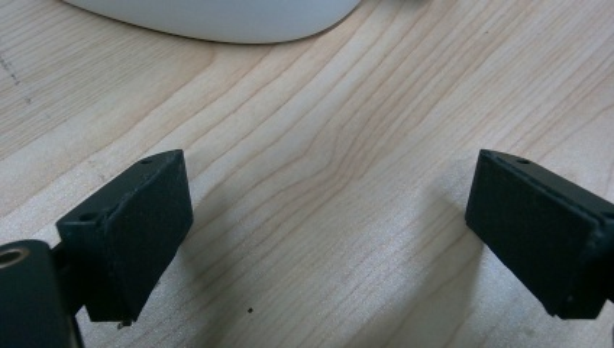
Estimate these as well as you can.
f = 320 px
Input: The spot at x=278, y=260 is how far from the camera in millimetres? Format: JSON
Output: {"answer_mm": 94}
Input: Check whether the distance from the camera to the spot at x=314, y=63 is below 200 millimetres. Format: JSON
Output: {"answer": true}
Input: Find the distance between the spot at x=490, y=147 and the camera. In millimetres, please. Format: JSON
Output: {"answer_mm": 110}
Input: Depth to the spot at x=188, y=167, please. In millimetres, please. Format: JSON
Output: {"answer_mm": 105}
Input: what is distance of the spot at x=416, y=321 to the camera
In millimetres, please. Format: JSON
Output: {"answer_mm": 88}
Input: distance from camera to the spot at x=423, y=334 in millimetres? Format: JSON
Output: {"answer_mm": 87}
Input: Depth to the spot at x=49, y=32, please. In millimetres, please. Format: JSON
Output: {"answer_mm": 128}
